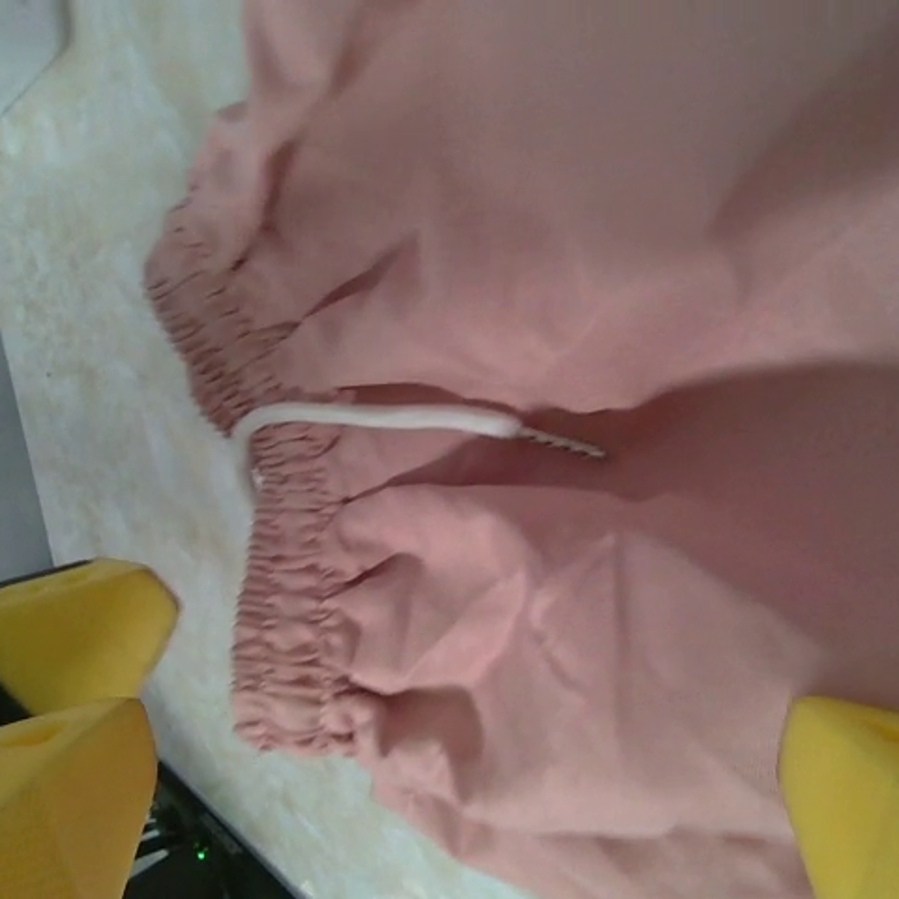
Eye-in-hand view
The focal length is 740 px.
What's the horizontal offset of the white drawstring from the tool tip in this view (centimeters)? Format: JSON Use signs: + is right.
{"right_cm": 0.5}
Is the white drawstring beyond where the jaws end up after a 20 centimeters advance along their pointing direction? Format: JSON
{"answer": false}
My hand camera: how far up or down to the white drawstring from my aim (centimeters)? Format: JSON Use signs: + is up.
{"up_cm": 1.0}
